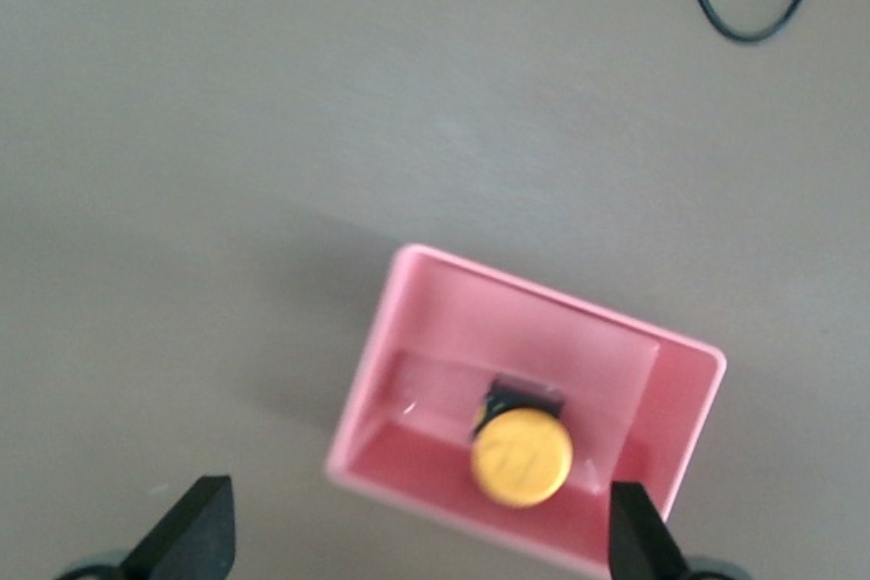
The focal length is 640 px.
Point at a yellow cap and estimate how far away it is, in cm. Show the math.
Pixel: (522, 451)
Edge pixels: (472, 457), (572, 457)
Size in the image = 572 - 472 = 100 px
Actual size ~ 4.0 cm
Depth = focal length * actual size / size in the image = 640 * 4.0 / 100 = 25.6 cm
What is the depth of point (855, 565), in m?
0.333
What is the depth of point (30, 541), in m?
0.356
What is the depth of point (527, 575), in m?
0.343
